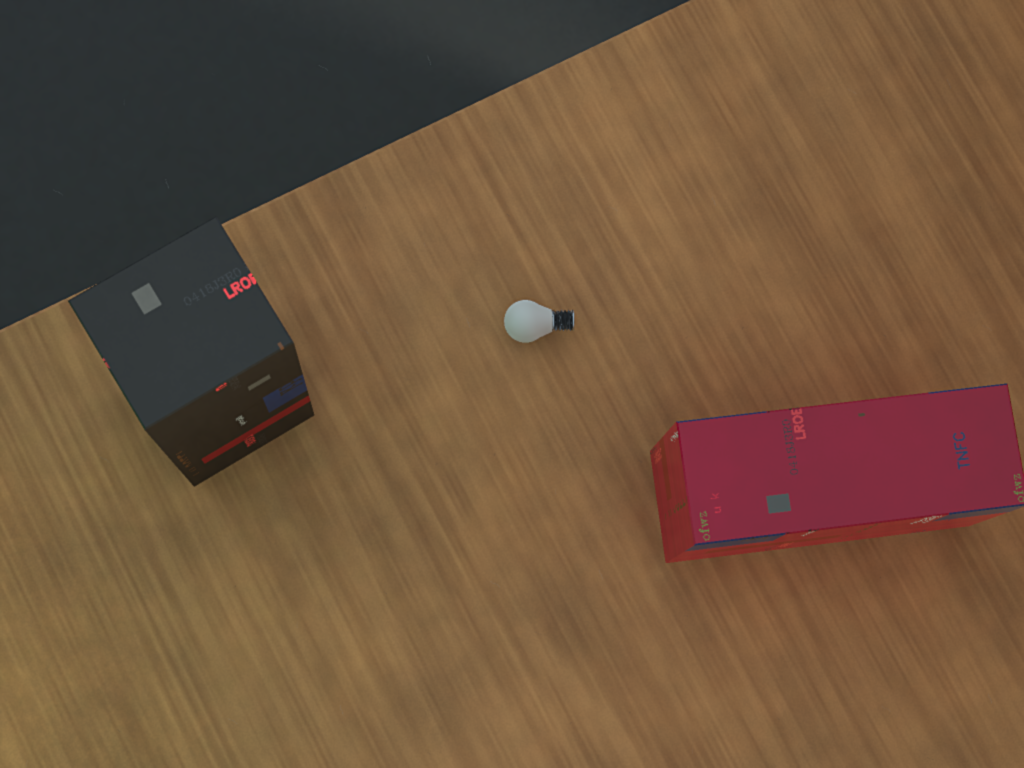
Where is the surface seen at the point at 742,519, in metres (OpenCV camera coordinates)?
(0.111, 0.065, 0.863)

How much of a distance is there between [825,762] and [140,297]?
1.418 ft

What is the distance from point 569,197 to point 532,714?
28.0 cm

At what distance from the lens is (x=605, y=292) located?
0.98m

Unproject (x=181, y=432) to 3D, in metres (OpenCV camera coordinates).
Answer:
(-0.149, 0.022, 0.810)

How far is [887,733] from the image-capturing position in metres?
0.94

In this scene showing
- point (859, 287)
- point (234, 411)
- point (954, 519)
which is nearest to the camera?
point (234, 411)

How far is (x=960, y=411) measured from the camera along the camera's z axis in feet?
2.88

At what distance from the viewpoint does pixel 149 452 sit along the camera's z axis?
949 mm

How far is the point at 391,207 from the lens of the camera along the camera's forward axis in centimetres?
98.1

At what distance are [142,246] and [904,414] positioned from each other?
41.51 inches

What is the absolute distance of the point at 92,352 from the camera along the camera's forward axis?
957mm

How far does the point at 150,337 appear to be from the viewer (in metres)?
0.77

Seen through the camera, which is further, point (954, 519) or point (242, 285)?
point (954, 519)

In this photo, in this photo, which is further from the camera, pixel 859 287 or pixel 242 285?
pixel 859 287

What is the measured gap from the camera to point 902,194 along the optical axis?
3.282 feet

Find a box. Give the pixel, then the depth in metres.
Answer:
(836, 472), 0.870 metres

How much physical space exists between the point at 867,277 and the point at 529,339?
0.19 m
